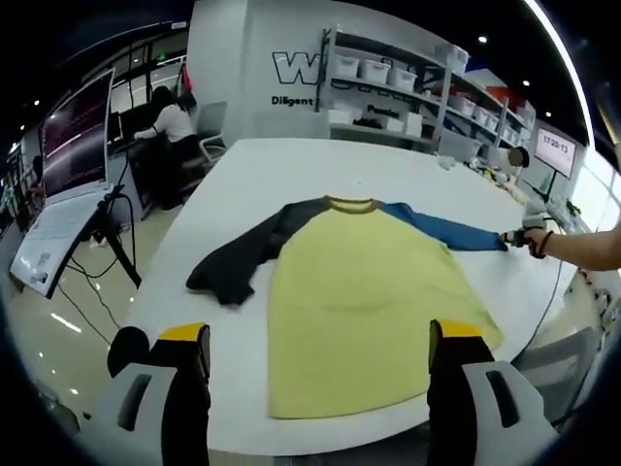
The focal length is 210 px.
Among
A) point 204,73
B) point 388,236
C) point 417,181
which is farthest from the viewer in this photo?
point 204,73

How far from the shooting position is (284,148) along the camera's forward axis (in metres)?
0.868

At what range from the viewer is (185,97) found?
5.198ft

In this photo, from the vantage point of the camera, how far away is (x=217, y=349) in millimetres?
200

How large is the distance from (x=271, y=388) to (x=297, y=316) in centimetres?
10.4

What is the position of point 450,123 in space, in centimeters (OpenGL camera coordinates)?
(230.6, 185.0, -257.6)

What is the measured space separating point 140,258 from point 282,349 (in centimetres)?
165.9

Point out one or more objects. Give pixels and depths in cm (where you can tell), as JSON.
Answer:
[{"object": "white table", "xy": [388, 165], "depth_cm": 80.1}, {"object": "monitor", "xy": [77, 137]}, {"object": "person", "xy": [174, 126], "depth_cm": 134.7}, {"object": "yellow shirt", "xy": [360, 302], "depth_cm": 27.5}]

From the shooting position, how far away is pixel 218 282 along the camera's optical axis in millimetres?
254

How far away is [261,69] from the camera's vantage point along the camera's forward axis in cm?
188.4

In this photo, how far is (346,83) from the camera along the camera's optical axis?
216.9 centimetres

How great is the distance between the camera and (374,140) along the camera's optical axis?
2.595m

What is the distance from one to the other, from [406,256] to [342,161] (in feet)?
1.697

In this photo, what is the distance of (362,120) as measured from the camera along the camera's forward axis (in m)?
2.077

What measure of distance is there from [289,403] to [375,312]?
0.547ft

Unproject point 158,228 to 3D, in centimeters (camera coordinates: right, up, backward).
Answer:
(-141.6, 3.6, -146.9)

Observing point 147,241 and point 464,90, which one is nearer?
point 147,241

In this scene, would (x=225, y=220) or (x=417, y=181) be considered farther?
(x=417, y=181)
